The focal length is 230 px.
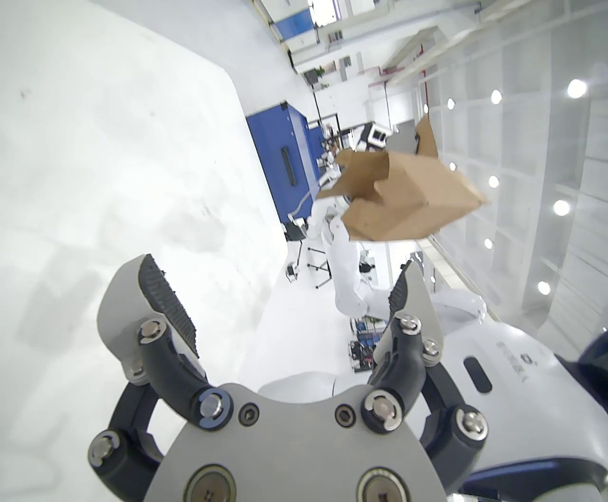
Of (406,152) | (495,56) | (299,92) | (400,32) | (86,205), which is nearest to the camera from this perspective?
(86,205)

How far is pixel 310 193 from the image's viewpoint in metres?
0.87

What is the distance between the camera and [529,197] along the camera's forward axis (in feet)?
13.58

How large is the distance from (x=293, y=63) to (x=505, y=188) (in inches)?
233.12

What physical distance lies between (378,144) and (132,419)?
1.631 ft

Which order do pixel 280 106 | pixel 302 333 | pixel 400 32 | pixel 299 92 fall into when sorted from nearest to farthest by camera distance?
1. pixel 280 106
2. pixel 302 333
3. pixel 400 32
4. pixel 299 92

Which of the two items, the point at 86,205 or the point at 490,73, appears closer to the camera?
the point at 86,205

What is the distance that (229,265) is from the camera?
0.47m

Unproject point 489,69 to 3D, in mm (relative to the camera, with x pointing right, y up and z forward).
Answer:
(3925, 3799, 4154)

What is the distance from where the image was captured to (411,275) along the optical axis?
0.11m

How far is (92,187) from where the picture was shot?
9.20 inches

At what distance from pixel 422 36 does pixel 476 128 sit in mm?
2876

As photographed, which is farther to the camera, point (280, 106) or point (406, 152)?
point (280, 106)

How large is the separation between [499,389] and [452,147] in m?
7.57

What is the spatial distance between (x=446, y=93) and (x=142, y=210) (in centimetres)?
786.8

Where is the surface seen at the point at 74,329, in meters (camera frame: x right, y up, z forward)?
(-0.203, -0.066, 0.195)

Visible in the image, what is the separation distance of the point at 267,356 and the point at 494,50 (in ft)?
21.96

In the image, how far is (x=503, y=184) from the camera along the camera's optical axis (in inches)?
184.09

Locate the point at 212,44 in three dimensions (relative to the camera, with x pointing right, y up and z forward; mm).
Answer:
(-813, 2050, 2070)

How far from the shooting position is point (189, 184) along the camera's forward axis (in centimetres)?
39.4

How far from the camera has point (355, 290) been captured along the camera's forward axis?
646mm

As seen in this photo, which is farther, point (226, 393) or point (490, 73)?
point (490, 73)

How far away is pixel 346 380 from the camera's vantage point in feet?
1.62
